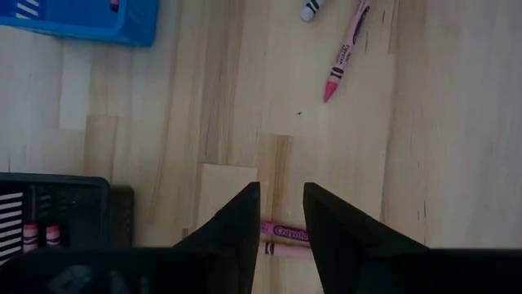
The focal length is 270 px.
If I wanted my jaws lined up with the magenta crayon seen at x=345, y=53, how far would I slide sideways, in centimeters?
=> From here, 4.8 centimeters right.
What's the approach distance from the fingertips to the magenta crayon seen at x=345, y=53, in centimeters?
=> 10.2 centimeters in the pointing direction.
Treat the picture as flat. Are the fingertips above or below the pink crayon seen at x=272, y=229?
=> The fingertips appear above the pink crayon seen at x=272, y=229 in the picture.
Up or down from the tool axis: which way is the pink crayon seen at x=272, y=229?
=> You'd move down.
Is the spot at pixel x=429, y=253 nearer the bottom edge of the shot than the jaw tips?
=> Yes.
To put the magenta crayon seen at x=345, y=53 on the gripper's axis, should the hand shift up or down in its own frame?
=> Move the gripper up.
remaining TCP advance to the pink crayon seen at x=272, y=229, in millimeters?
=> The pink crayon seen at x=272, y=229 is 65 millimeters ahead.
